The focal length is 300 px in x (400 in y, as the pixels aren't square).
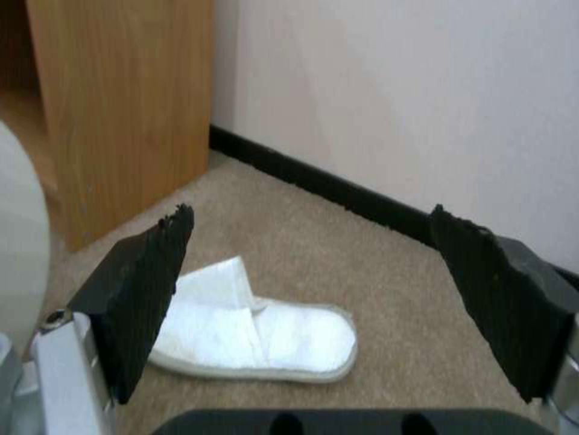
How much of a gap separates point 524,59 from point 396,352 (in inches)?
15.96

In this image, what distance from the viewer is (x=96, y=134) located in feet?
1.35

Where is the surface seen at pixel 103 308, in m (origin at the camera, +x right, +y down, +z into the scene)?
(-0.045, 0.016, 0.071)

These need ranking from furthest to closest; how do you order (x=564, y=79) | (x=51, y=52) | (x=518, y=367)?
(x=564, y=79) → (x=51, y=52) → (x=518, y=367)

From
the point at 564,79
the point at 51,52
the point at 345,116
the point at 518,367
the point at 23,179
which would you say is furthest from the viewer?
the point at 345,116

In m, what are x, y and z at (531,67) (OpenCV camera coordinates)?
(0.386, -0.180, 0.470)

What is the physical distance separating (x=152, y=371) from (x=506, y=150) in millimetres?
604

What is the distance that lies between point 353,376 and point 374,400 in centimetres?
3.2

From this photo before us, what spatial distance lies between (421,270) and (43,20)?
23.90 inches

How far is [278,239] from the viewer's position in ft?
1.78

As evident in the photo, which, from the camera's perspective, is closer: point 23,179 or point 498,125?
point 23,179

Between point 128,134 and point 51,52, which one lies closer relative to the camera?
point 51,52

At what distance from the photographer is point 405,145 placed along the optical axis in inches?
23.06

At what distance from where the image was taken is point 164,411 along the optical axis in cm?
29.6

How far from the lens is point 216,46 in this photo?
27.44 inches

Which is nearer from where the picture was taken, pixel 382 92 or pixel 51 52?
pixel 51 52

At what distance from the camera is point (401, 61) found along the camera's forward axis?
1.792ft

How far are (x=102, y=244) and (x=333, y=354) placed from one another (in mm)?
365

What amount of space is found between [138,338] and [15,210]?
19.3 centimetres

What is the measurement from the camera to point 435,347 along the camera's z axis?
420 mm

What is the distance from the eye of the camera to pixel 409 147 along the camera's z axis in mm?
583

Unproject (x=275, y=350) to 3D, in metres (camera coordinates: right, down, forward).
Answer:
(-0.016, 0.116, 0.346)

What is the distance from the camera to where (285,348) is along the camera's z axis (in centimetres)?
34.8
